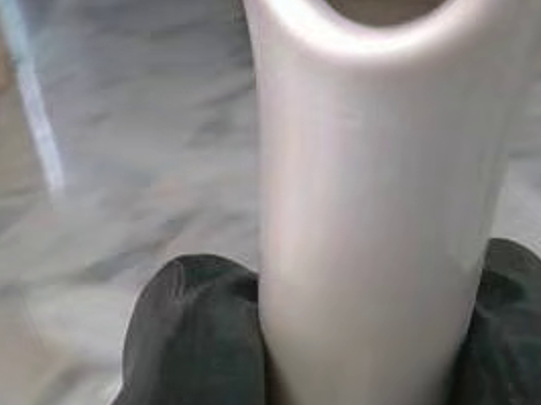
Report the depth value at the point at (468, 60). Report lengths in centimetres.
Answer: About 6.1 centimetres.
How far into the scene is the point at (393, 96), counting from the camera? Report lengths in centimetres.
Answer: That's 6.2 centimetres.
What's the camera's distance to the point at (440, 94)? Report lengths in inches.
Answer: 2.4 inches or so.
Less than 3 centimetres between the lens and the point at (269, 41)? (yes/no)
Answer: no
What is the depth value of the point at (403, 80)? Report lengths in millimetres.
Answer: I'd say 61 millimetres.
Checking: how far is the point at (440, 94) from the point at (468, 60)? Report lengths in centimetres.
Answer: 0.3 centimetres
